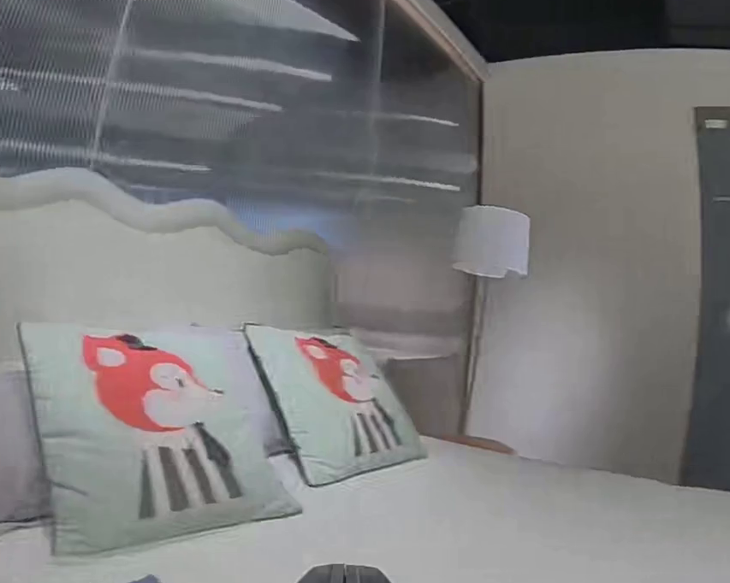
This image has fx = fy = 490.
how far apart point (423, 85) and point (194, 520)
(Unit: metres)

2.48 meters

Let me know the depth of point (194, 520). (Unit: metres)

0.62 meters

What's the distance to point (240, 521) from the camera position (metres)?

0.69 meters

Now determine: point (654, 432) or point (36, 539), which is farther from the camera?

point (654, 432)

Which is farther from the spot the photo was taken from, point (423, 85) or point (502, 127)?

point (502, 127)

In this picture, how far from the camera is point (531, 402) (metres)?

2.76 meters

